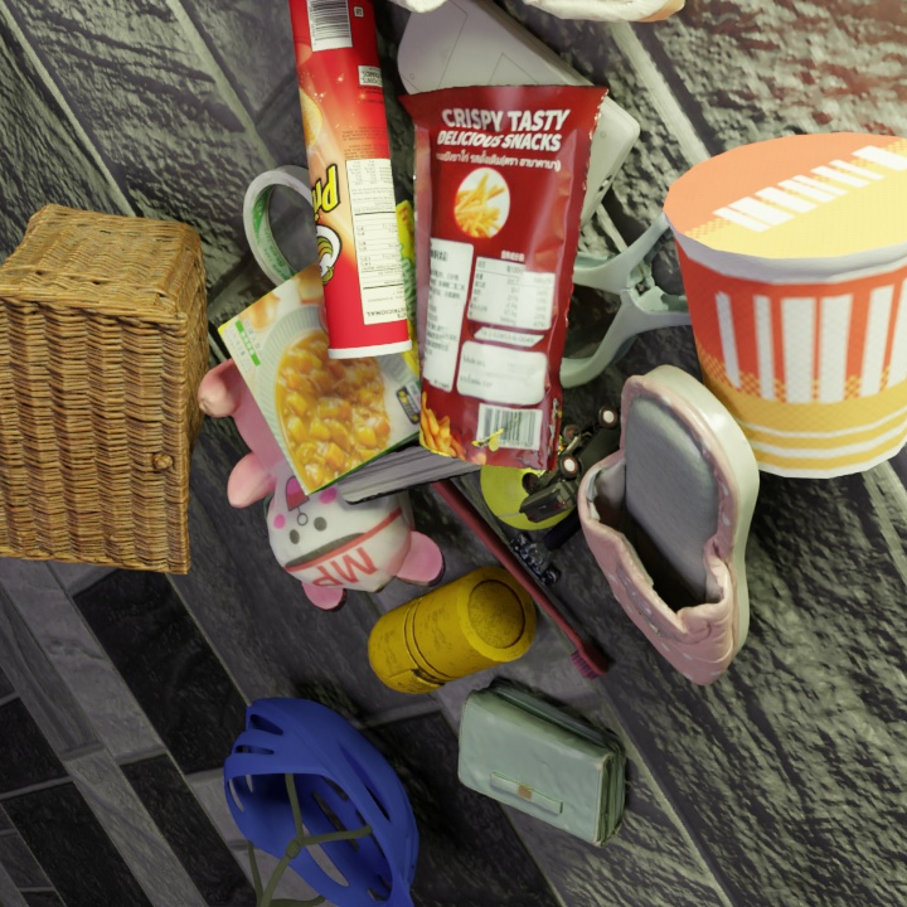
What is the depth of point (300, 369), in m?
0.747
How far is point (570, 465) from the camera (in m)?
0.667
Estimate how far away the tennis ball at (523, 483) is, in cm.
73.5
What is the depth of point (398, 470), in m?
0.781
